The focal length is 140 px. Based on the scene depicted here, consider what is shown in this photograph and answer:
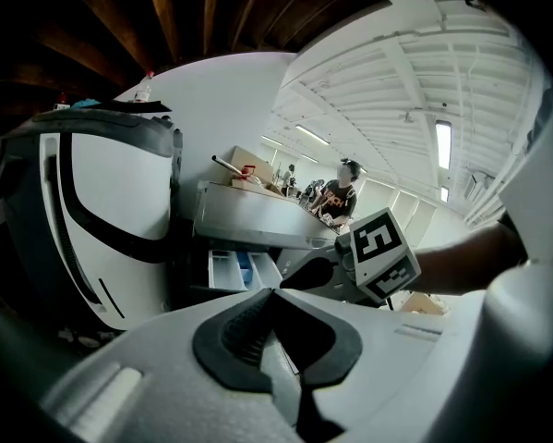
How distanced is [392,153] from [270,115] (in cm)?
368.0

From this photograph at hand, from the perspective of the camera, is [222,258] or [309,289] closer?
[309,289]

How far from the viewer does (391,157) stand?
3254mm

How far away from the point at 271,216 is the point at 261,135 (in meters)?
1.547

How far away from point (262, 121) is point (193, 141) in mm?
876

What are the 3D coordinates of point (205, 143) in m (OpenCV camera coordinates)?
(-0.792, -0.875, 1.336)

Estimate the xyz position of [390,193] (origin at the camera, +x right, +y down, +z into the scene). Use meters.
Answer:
(4.815, -1.160, 4.884)

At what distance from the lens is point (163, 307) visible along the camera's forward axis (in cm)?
48.6

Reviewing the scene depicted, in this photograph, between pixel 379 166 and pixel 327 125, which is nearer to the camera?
pixel 327 125

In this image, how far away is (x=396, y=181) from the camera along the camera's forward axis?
14.945ft

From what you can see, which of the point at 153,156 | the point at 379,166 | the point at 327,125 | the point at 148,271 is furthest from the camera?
the point at 379,166

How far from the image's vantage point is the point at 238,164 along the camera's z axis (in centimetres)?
152.7

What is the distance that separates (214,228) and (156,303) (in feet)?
1.679

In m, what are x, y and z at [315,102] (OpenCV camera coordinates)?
(0.795, -2.388, 2.242)

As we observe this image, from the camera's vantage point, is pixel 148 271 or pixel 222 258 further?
pixel 148 271

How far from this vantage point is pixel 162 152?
0.329 m

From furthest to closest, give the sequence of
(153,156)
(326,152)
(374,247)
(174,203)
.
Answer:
(326,152)
(174,203)
(153,156)
(374,247)

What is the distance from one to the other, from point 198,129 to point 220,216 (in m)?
1.472

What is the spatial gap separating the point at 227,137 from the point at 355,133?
11.040 ft

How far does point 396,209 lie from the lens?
4.685 metres

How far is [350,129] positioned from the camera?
2.935m

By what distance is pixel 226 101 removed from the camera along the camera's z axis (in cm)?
120.8

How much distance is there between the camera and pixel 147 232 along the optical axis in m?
0.353
